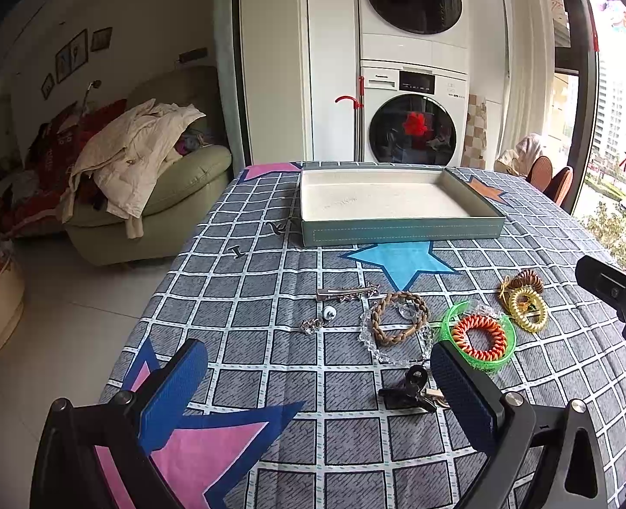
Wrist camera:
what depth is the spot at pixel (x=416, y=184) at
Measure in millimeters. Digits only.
484
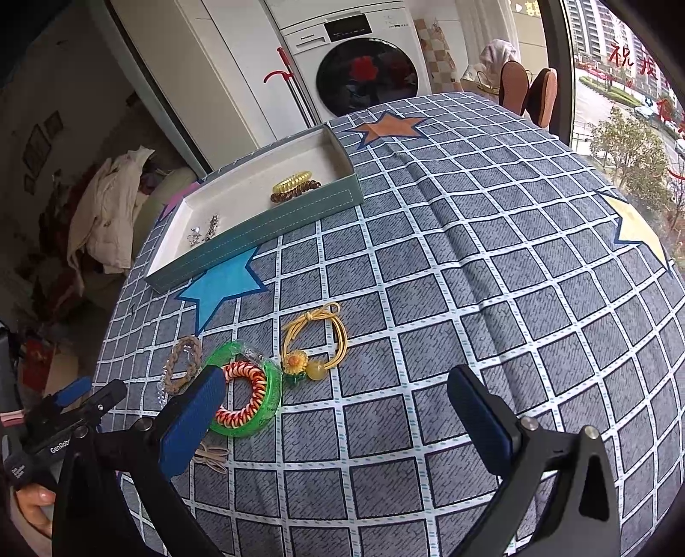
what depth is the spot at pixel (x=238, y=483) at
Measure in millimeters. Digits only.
138
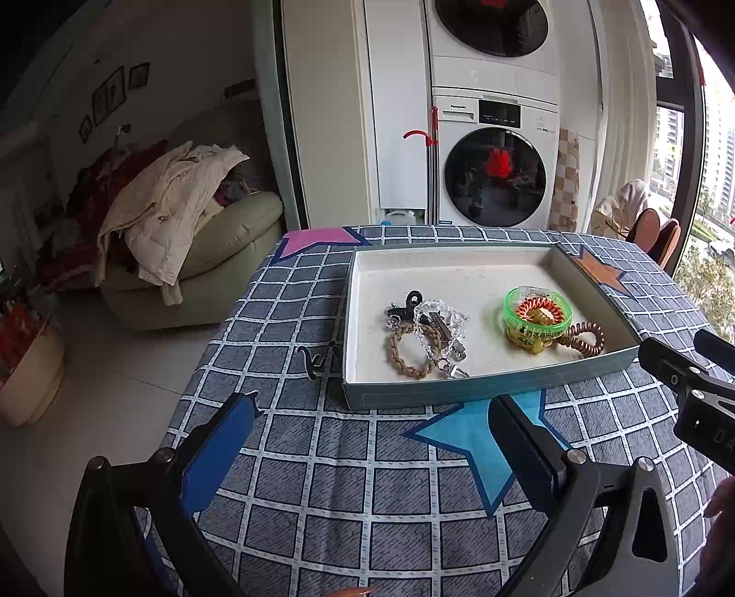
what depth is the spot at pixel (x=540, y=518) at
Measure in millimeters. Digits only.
126
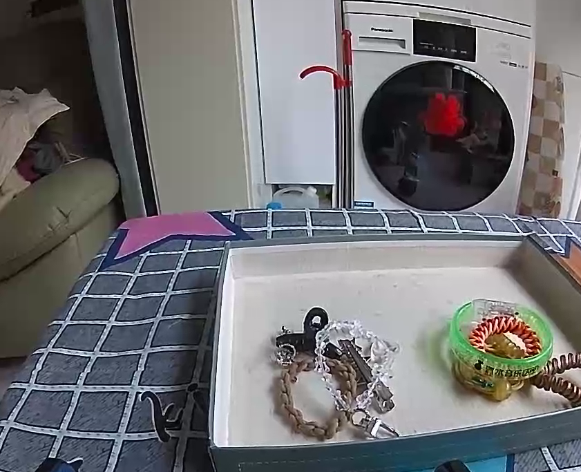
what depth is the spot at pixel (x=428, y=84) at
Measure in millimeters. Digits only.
1196
